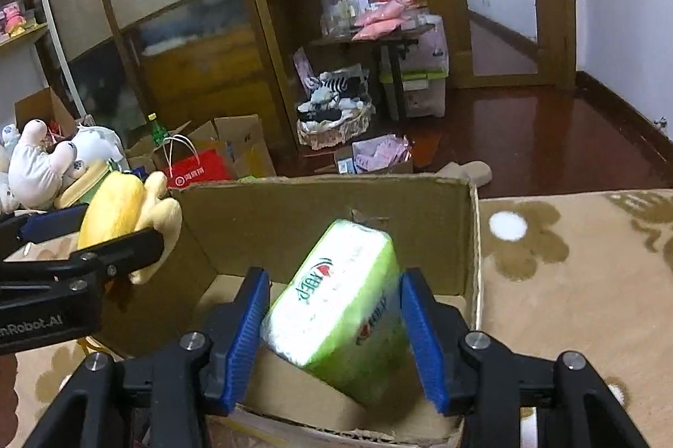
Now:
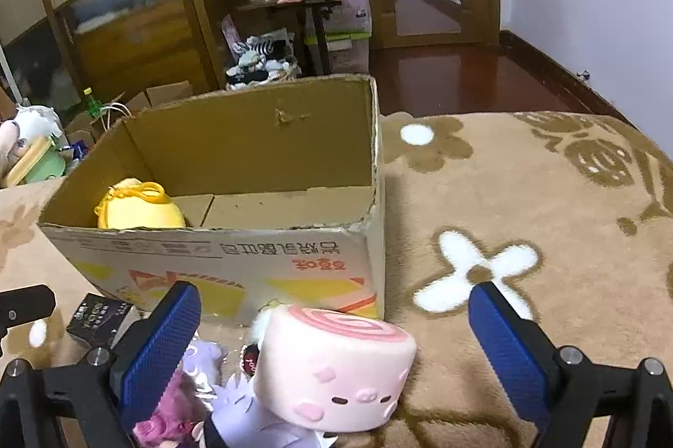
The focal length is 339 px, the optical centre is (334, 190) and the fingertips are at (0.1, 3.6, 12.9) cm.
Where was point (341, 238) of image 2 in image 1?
out of view
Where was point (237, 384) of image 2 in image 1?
out of view
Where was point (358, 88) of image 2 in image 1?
[453, 193]
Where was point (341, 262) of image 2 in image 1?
out of view
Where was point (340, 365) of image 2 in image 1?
out of view
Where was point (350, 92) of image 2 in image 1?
[442, 196]
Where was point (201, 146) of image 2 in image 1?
[259, 232]
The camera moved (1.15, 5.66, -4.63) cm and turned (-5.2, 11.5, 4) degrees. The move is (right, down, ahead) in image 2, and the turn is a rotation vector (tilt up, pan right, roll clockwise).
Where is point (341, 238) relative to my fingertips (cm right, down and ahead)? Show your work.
Same point in image 1: out of view, so can't triangulate
Depth by eye ≈ 14.0 cm
Right of the camera = (x - centre x) × depth / focal length = (341 - 334) × 14.0 / 339 = 0.3 cm
Down from the camera = (y - centre y) × depth / focal length = (238 - 190) × 14.0 / 339 = 2.0 cm
From the fingertips = (right, down, depth) - fingertips = (0.3, 2.0, 14.0) - (0.1, 3.6, 12.9) = (0.2, -1.6, 1.1) cm
Is that point where the fingertips would close? maybe
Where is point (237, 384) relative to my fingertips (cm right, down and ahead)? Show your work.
Same point in image 1: out of view, so can't triangulate
Depth by eye ≈ 16.1 cm
Right of the camera ≈ -5.4 cm
Down from the camera ≈ 10.9 cm
From the fingertips = (right, down, depth) - fingertips = (-5.4, 10.9, 16.1) - (0.1, 3.6, 12.9) = (-5.5, 7.3, 3.2) cm
Is that point where the fingertips would close? no
